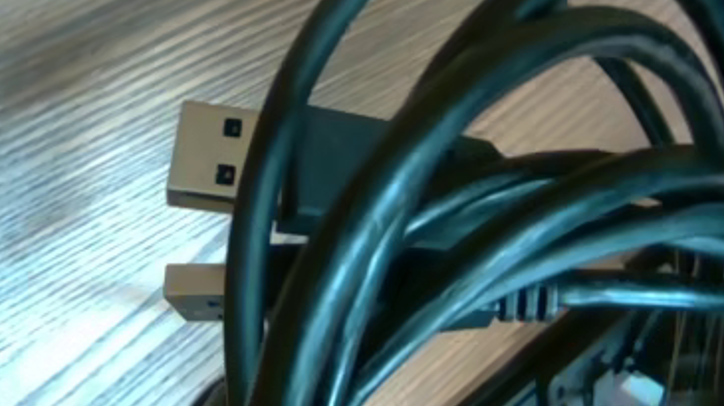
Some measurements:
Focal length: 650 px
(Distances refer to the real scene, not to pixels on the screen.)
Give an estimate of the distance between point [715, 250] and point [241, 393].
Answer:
~3.0 in.
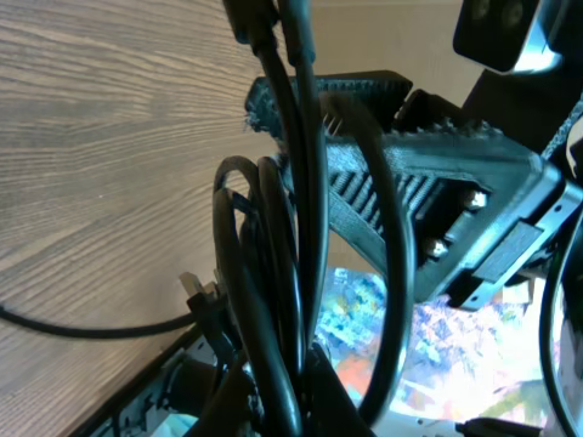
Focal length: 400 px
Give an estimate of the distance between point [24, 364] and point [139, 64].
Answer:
~11.8 in.
